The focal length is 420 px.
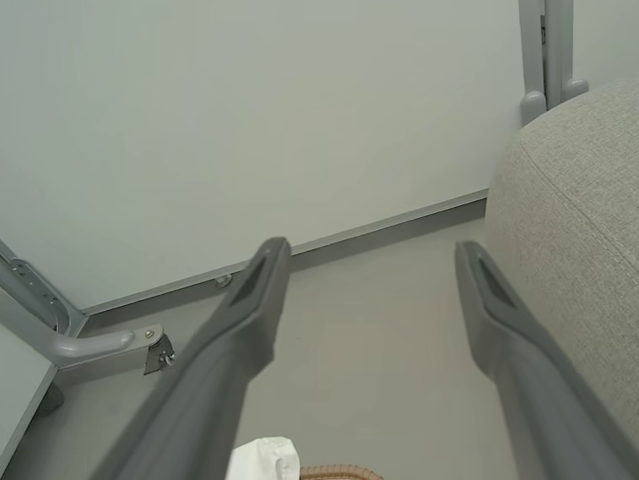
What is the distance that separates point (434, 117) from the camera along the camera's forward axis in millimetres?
645

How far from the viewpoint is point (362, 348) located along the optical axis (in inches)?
26.28

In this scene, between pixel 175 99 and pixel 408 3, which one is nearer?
pixel 408 3

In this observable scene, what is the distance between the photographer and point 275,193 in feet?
2.40

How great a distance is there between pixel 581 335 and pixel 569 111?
0.21 m

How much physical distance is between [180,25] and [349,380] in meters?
0.56

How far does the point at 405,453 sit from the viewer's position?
0.53 meters

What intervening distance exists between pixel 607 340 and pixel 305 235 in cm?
58.8

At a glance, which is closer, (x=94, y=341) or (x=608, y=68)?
(x=608, y=68)

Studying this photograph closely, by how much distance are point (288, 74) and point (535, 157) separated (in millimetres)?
392

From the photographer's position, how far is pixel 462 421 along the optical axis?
52.7cm

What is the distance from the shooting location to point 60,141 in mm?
671

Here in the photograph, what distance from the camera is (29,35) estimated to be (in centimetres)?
57.2

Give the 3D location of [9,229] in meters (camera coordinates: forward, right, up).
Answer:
(0.774, -0.552, 0.020)

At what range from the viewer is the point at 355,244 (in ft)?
2.86

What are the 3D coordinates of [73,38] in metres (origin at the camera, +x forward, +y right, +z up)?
(0.574, -0.339, 0.278)

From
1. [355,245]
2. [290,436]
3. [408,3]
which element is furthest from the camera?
[355,245]
